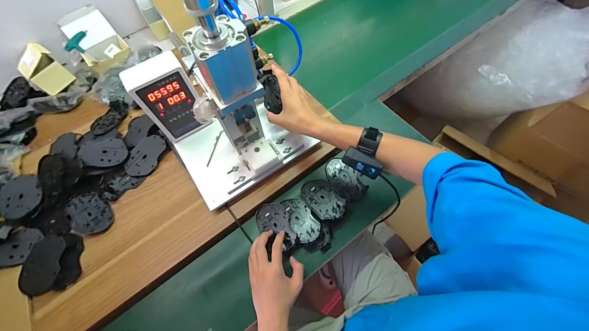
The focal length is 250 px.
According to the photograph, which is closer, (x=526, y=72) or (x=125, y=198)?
(x=125, y=198)

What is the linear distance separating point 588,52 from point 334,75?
1113mm

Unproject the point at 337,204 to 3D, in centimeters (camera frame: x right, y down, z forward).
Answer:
(9.5, 8.6, 55.7)

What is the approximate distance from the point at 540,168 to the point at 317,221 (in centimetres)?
136.1

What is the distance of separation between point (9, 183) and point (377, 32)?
3.509 feet

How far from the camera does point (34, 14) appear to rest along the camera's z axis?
2.419 feet

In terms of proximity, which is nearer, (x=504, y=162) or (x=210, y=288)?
(x=210, y=288)

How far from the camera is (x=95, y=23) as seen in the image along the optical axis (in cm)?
78.6

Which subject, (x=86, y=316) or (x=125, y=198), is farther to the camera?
(x=125, y=198)

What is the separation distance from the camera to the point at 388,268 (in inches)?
26.48

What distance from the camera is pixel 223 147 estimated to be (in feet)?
1.99

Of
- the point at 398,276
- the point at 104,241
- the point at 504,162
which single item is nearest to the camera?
the point at 104,241

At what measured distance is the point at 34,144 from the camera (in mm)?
664

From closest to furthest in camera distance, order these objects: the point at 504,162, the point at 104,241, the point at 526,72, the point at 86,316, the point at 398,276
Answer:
1. the point at 86,316
2. the point at 104,241
3. the point at 398,276
4. the point at 526,72
5. the point at 504,162

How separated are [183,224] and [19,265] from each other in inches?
13.45

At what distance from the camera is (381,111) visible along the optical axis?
690 mm

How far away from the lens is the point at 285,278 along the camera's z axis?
0.48 m

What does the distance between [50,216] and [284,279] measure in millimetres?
545

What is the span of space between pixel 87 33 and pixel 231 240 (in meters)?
0.79

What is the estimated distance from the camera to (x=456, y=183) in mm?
378

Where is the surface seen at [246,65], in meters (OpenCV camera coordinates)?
(-0.062, -0.130, 0.331)

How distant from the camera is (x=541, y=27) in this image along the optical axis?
1061 millimetres

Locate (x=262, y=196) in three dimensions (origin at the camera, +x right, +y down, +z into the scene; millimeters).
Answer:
(-72, 71, 577)
